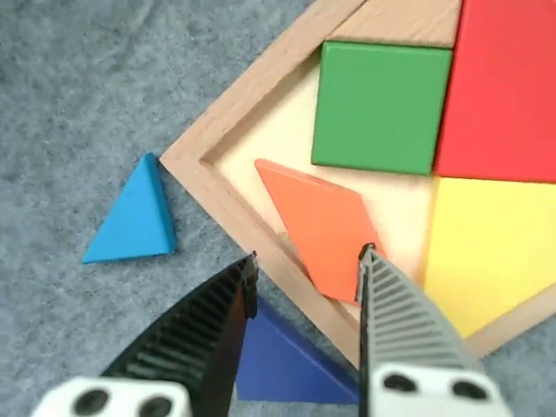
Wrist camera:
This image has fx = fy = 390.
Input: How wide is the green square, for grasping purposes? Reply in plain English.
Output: Best guess: 0.034 m.
